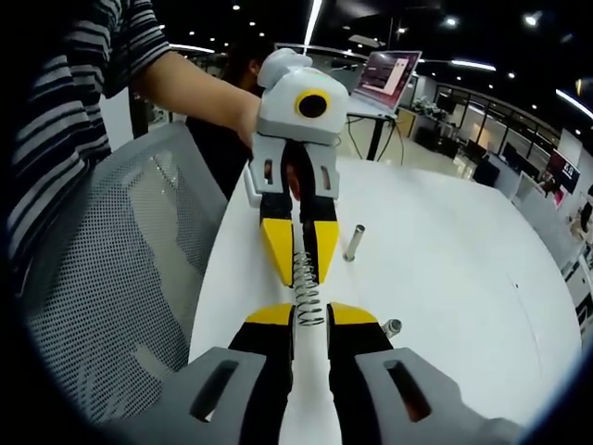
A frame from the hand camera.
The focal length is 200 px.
Note to self: check how much farther point column 208, row 207 is from the camera than point column 296, row 96. Use a full sentence.
How much farther point column 208, row 207 is than point column 296, row 96 from the camera: 16.7 cm.

Give me the range from the camera to point column 386, row 248. Use a full sentence.
Seen from the camera, point column 386, row 248 lies at a depth of 28.6 cm.

Estimate depth: point column 199, row 291. Use a full sentence.
The image puts point column 199, row 291 at a depth of 23.1 cm.

Please report the distance between the lens and point column 387, row 299. Tell me briefly.
Point column 387, row 299 sits 21.6 cm from the camera.

What depth would a depth sensor at the camera report for point column 182, row 297? Use a full sentence.
The estimated depth of point column 182, row 297 from the camera is 20.2 cm.

Point column 374, row 280 — depth? Use a full sentence.
Point column 374, row 280 appears at a camera distance of 23.9 cm.

Estimate how far point column 182, row 297 lies from point column 386, row 248 in the physical scene. Use a full sentence.
A string stretched from point column 386, row 248 to point column 182, row 297 would measure 30.1 cm.

